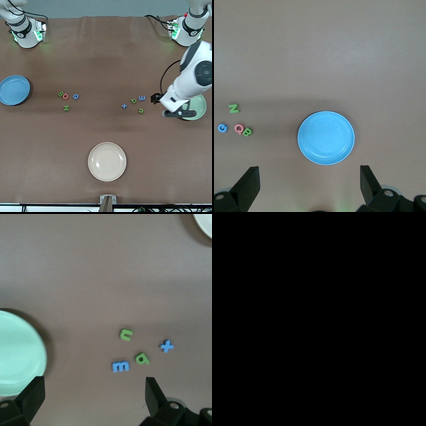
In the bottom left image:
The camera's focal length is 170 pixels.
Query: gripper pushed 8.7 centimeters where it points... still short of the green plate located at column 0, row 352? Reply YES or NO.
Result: YES
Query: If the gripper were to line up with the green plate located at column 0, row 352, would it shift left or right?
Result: left
